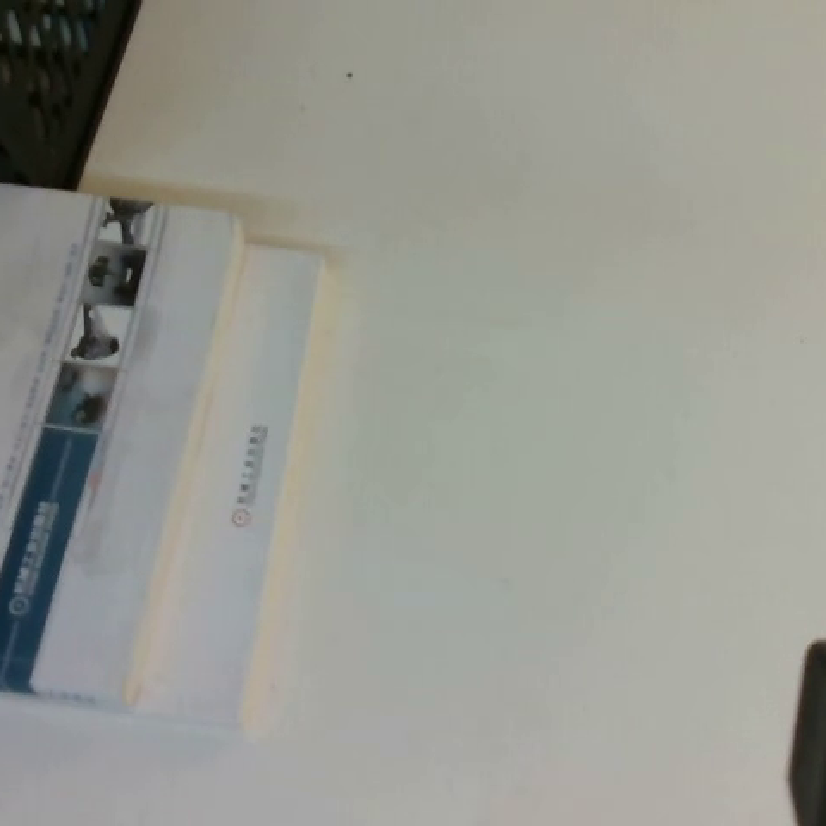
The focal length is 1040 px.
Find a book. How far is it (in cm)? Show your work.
Pixel: (71, 314)
Edges: (23, 692), (80, 194)
Size in the image = √((80 - 23)² + (692 - 194)²) = 501 px
True size ≈ 19.4 cm
Depth = focal length × true size / size in the image = 1040 × 19.4 / 501 = 40.3 cm
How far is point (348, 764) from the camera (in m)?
0.367
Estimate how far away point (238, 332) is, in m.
0.412
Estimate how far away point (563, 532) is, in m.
0.397
